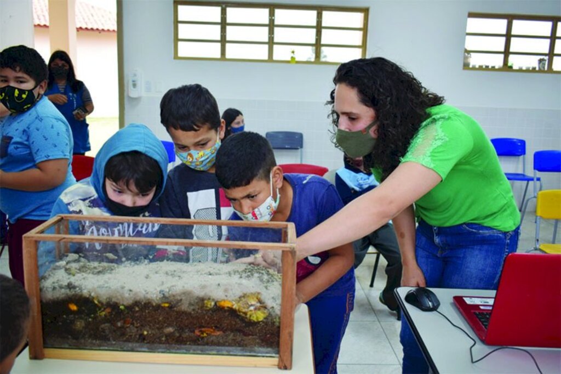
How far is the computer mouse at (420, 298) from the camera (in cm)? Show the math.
Edge pixels: (408, 291), (439, 307)
True size ≈ 9.5 cm
Size in the image = √((439 − 408)² + (307 − 291)²) = 35 px
Focal length ≈ 450 px
Distance = focal length × true size / size in the image = 450 × 9.5 / 35 = 122.1 cm
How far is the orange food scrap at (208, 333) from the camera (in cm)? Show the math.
Edge pixels: (194, 333), (222, 332)
True size ≈ 5.6 cm
Size in the image = √((222 − 194)² + (333 − 332)²) = 28 px
Distance = focal length × true size / size in the image = 450 × 5.6 / 28 = 90.0 cm
